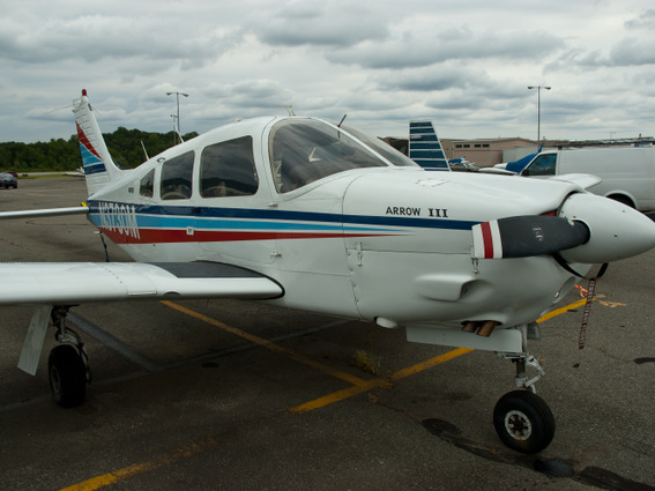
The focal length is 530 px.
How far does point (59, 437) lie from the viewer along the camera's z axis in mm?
3841

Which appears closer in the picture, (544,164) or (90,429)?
(90,429)

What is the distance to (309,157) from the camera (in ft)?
14.1

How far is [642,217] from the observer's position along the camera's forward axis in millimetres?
2964

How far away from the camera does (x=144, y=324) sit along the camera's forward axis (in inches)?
262

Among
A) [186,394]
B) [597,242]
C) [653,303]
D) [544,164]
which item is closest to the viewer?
[597,242]

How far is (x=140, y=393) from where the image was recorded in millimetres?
4557

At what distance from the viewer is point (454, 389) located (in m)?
4.41

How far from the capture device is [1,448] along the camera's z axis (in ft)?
12.1

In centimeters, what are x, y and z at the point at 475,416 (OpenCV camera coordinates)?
(110, 128, 394)

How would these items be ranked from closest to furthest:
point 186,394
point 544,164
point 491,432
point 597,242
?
point 597,242, point 491,432, point 186,394, point 544,164

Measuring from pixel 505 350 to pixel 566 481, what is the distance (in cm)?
83

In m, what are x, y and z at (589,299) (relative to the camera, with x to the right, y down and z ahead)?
(1.72, 0.36, 3.44)

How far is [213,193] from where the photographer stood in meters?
4.95

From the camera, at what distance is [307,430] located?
12.5 ft

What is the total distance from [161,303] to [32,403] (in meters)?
3.30

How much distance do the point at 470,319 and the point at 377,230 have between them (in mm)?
841

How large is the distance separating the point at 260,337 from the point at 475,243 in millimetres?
3598

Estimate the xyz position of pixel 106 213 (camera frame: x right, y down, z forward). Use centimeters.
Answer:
(-293, -43, 715)

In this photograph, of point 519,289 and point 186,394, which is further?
point 186,394

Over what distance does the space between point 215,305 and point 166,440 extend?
3.76m

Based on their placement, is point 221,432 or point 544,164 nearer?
point 221,432

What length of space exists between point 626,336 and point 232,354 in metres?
4.17
